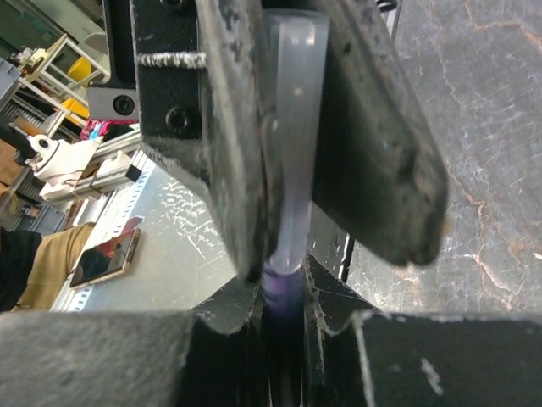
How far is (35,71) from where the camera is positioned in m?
4.121

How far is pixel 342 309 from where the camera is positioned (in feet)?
0.257

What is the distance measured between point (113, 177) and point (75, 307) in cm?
26.3

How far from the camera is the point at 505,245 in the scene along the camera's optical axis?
264 millimetres

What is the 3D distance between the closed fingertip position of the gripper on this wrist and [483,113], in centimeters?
28.7

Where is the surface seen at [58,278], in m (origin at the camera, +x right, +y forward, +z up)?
(-0.533, 0.944, -0.189)

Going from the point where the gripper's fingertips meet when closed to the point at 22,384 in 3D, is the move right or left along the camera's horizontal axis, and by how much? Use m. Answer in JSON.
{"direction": "left", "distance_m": 0.027}

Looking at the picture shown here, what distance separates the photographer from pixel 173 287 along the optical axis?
486mm

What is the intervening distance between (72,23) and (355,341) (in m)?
5.785

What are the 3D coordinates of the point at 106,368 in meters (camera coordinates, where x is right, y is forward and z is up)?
(-0.014, 0.032, -0.014)

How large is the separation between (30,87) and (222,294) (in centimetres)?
417.7

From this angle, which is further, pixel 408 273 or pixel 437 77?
pixel 437 77

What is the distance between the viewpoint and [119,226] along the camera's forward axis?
68.2 centimetres

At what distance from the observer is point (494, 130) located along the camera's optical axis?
31.7 cm

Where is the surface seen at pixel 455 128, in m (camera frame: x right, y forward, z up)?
(0.179, 0.345, 0.073)

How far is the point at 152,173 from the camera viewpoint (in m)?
0.715

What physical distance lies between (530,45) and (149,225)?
0.562 meters

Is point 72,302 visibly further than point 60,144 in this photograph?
No

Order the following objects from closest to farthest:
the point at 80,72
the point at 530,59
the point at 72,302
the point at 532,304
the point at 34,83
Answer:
the point at 532,304 < the point at 530,59 < the point at 72,302 < the point at 34,83 < the point at 80,72

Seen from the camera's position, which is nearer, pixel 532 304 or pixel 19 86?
pixel 532 304

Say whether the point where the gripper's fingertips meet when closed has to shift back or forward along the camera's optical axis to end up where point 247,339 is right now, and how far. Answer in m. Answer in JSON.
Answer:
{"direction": "back", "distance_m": 0.106}

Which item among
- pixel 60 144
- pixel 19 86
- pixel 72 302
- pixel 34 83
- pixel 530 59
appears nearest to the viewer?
pixel 530 59

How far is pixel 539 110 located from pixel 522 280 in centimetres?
15.5

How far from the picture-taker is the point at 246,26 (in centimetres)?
5.8

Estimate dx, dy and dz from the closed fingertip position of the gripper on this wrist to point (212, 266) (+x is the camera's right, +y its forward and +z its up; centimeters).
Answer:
(-7.7, 30.8, -6.1)

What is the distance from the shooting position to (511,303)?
24.2cm

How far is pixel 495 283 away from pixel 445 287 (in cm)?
3.5
